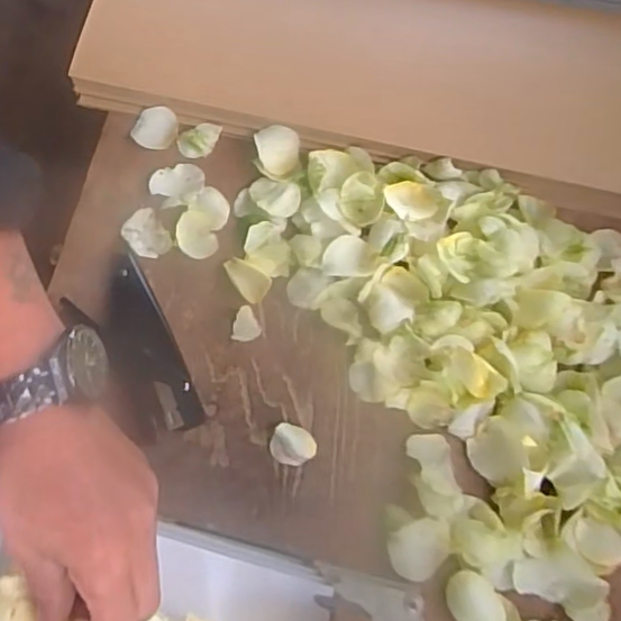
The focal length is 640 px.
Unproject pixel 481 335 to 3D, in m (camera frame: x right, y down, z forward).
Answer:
(0.137, 0.012, 0.589)

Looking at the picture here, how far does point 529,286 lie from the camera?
604mm

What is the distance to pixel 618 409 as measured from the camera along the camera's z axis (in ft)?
1.961

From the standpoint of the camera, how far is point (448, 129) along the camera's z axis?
602 mm

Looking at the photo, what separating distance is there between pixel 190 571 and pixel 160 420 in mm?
145

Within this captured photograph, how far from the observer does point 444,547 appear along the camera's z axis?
0.558 metres

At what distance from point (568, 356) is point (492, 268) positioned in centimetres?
9.0

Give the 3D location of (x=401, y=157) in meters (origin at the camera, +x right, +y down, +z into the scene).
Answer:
(0.083, -0.148, 0.609)

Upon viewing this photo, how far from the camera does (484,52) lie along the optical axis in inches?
24.73

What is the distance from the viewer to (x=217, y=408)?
0.560 metres

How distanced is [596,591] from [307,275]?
0.301 m

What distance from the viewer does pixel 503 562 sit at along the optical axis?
1.844ft

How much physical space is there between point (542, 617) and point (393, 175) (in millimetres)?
352

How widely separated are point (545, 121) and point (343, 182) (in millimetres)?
196

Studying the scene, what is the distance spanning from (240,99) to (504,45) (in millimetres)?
271

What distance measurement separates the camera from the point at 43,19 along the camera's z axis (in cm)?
125.5

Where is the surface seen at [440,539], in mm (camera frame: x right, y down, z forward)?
(89, 160, 558)

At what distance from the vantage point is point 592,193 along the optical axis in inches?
24.50
